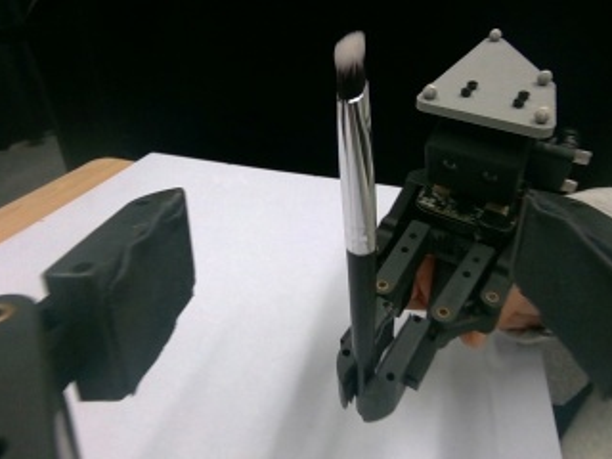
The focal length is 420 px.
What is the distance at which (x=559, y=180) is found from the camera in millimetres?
204

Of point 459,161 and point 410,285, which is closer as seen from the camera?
point 459,161

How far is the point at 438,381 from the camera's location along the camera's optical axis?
284 millimetres

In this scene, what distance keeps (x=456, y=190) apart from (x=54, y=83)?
139.6cm

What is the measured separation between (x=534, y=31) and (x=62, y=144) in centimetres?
134.2

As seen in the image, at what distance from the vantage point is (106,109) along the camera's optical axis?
1318 millimetres

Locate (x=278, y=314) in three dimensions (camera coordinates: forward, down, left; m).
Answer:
(0.339, 0.069, 0.022)

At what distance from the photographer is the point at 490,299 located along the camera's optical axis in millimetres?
171

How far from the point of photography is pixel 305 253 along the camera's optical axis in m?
0.409

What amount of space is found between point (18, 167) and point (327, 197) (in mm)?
2117

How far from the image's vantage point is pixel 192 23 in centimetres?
105.2

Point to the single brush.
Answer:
(358,180)

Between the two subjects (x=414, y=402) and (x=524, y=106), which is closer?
(x=524, y=106)

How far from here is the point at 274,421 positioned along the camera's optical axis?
0.852ft

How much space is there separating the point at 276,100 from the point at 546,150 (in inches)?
35.23

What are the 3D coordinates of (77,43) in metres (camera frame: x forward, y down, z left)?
(1.209, -0.533, 0.651)

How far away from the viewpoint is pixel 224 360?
0.301 m

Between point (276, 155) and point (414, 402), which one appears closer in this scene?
point (414, 402)
